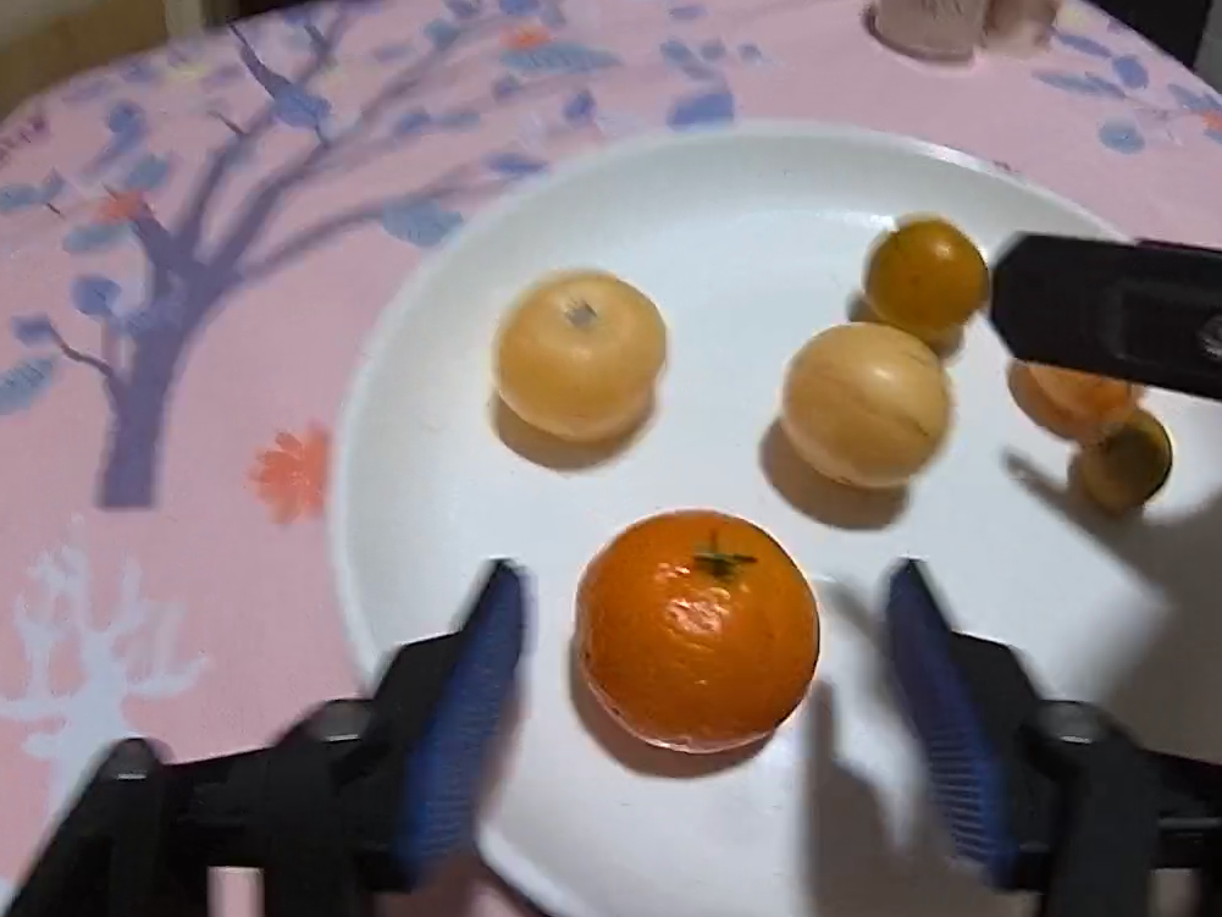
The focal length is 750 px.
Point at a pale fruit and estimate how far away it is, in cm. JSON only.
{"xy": [867, 398], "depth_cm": 16.1}
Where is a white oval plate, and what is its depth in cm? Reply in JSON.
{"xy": [799, 878], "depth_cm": 12.3}
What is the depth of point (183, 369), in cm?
20.6
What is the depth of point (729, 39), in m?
0.386
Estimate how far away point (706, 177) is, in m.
0.243
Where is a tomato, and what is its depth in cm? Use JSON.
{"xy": [581, 349], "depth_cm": 17.3}
